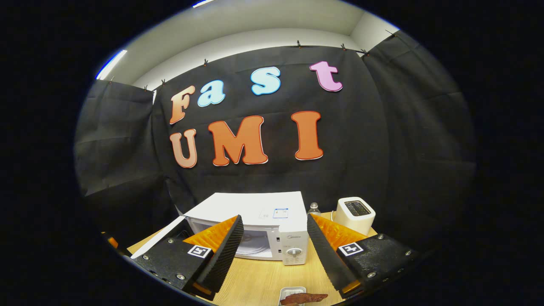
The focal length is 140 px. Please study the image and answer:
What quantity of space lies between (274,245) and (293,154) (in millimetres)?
551

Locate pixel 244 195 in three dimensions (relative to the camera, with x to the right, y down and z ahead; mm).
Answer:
(-131, 208, 597)

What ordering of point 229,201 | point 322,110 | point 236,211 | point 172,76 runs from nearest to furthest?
point 236,211
point 229,201
point 322,110
point 172,76

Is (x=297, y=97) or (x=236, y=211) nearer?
(x=236, y=211)

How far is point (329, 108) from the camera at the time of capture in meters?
0.710

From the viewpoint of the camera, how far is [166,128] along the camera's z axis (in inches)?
34.76

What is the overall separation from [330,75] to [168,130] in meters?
1.308

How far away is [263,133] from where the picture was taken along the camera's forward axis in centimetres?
76.6

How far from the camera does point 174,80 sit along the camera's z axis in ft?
2.746

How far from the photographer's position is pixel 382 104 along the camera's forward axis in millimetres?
628

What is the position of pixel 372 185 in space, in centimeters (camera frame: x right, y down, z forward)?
(66.2, 22.0, 70.6)

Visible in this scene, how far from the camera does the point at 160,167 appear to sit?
0.935 meters

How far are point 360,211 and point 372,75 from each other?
99.6 cm

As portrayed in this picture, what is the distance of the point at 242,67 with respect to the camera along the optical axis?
0.738 m

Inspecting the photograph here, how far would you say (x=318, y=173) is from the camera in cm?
76.3

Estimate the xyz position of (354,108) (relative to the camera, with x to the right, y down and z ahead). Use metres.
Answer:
(0.506, -0.334, 0.682)

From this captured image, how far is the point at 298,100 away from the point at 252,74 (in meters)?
0.369

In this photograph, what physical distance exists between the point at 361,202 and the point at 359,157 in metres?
0.325

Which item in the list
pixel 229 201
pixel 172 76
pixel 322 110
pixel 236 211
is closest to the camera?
pixel 236 211

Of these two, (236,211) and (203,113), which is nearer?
(236,211)

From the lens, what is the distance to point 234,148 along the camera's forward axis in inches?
31.29

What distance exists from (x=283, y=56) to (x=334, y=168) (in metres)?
0.901
